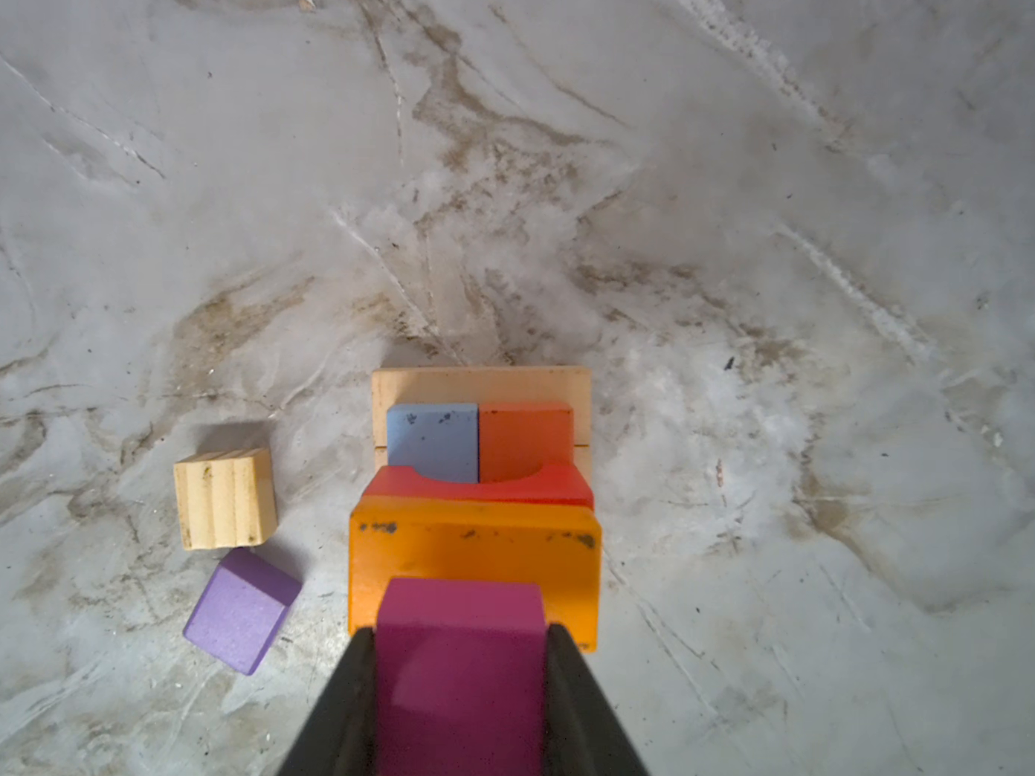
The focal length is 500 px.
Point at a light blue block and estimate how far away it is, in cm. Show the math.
Pixel: (432, 439)
Edges: (387, 443), (478, 443)
Size in the image = 478 - 387 = 91 px
Physical size ~ 2.8 cm
Distance = focal length * physical size / size in the image = 500 * 2.8 / 91 = 15.4 cm
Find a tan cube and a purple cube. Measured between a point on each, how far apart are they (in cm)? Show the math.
Tan cube: pixel (224, 499), depth ~ 17.7 cm
Purple cube: pixel (242, 610), depth ~ 17.9 cm
Offset across the image ~ 3.8 cm
Depth offset = 17.9 - 17.7 = 0.2 cm
Distance = sqrt(offset across the image**2 + depth offset**2) = sqrt(3.8**2 + 0.2**2) = 3.8 cm
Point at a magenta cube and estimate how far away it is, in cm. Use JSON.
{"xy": [462, 681], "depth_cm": 8.5}
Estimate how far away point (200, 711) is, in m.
0.199
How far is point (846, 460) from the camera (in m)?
0.183
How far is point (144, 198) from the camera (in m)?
0.184
